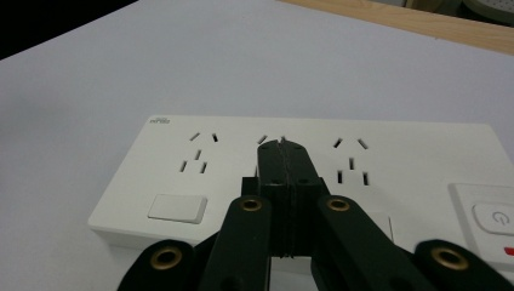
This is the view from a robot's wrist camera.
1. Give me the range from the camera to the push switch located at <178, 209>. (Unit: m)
roughly 0.135 m
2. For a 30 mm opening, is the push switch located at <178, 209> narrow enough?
yes
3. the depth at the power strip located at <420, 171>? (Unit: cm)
roughly 13.2 cm
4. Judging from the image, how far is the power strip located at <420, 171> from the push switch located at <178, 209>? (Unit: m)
roughly 0.124 m
